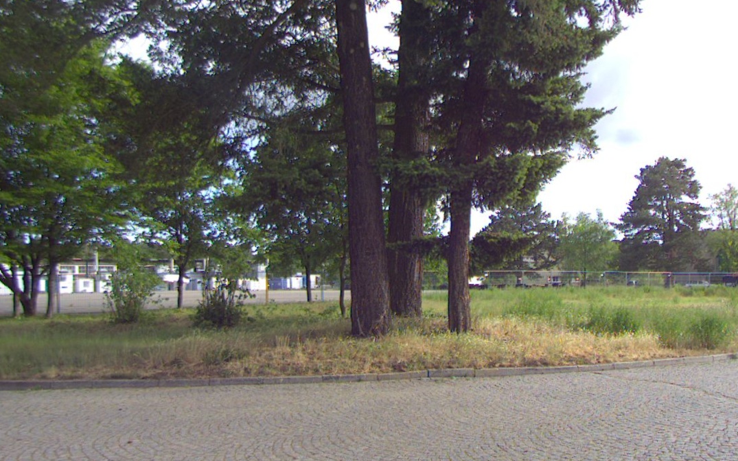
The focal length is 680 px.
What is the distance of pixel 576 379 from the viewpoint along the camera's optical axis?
31.9 ft

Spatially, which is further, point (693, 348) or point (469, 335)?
point (693, 348)

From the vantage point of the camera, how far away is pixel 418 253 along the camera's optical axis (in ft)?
49.6

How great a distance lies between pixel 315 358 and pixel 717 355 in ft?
25.7

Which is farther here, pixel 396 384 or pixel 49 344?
pixel 49 344

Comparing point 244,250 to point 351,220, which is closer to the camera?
point 351,220

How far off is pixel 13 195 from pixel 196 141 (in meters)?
7.75

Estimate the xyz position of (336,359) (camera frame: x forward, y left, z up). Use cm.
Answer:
(1140, 55, -210)

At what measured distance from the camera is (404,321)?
1452 centimetres

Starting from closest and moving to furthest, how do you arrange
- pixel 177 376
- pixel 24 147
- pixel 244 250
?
pixel 177 376 < pixel 24 147 < pixel 244 250

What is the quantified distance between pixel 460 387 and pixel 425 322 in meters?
5.29

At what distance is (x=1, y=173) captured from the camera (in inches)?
1000

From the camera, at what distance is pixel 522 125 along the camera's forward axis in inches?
493

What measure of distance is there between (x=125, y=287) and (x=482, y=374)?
13412 mm

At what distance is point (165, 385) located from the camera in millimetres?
10015

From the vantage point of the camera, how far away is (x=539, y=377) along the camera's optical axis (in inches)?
397

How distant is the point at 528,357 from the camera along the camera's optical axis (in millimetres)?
12018

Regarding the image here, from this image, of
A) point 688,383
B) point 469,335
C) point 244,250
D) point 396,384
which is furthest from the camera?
point 244,250

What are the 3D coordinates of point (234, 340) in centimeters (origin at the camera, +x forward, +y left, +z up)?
(1188, 237, -187)

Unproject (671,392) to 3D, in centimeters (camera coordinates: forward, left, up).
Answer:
(844, -383, -197)

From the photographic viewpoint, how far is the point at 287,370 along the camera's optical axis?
11.0m

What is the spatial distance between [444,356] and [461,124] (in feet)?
15.3

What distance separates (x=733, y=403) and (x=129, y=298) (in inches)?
681
